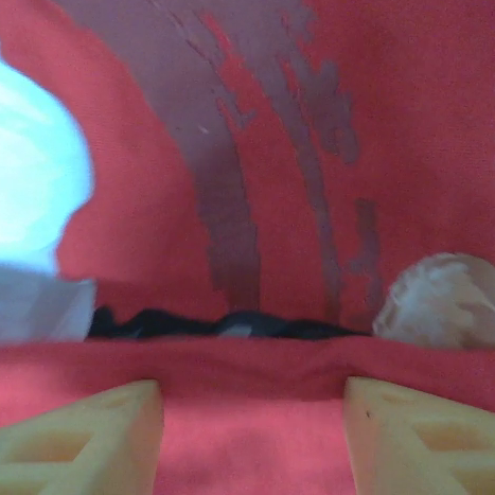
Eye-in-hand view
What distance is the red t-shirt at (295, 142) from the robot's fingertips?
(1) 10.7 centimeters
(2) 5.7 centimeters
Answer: 2
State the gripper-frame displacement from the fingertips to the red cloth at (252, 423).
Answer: 0.0 centimeters to the left, 0.7 centimeters down, 0.1 centimeters back
